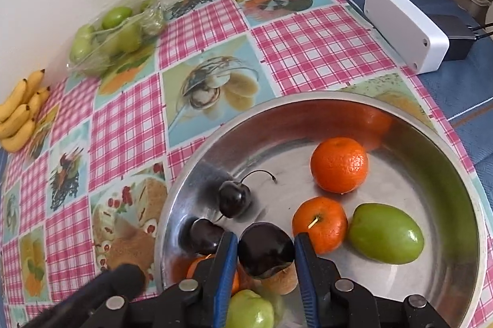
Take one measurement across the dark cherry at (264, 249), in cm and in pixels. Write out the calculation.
Physical size ≈ 2.8 cm
Endpoints: (250, 225), (278, 271)
Size in pixels = √((278 − 250)² + (271 − 225)²) = 54 px
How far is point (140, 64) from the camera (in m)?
0.294
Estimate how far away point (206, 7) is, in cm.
31.6
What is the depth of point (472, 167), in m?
0.156
